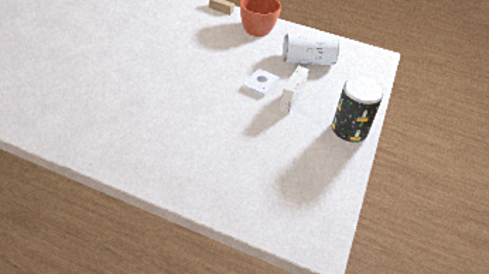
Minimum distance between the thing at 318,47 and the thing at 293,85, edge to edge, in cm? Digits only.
7.1
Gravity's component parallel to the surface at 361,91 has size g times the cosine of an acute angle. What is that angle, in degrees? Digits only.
89
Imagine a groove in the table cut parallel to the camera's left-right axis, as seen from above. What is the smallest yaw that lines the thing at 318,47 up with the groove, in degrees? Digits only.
0
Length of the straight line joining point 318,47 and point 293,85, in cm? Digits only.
16.3
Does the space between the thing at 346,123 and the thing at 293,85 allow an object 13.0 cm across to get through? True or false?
False
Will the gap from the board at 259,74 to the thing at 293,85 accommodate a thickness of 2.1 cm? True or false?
True
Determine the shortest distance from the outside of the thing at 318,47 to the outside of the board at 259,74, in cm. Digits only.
5.5
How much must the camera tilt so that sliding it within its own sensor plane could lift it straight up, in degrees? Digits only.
46
